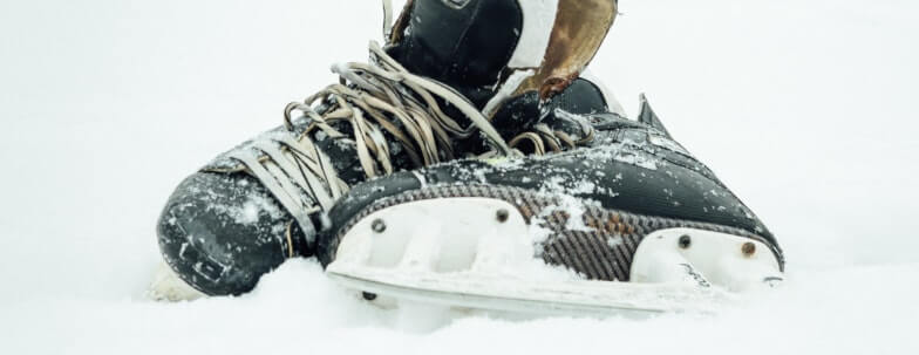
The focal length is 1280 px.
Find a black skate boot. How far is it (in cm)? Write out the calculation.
Pixel: (557, 224)
Edges: (321, 238), (754, 217)
Span in the image = √((754 − 321)² + (238 − 217)²) = 434 px
Real span ≈ 27.5 cm
Distance = focal length × real span ÷ span in the image = 1280 × 27.5 ÷ 434 = 81.1 cm
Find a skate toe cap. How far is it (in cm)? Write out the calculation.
Pixel: (223, 232)
Edges: (160, 219), (291, 246)
Span in the image = √((291 − 160)² + (246 − 219)²) = 134 px
Real span ≈ 8.6 cm
Distance = focal length × real span ÷ span in the image = 1280 × 8.6 ÷ 134 = 82.1 cm
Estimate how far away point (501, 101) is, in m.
0.946
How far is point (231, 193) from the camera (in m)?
0.850
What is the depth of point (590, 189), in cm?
82.8
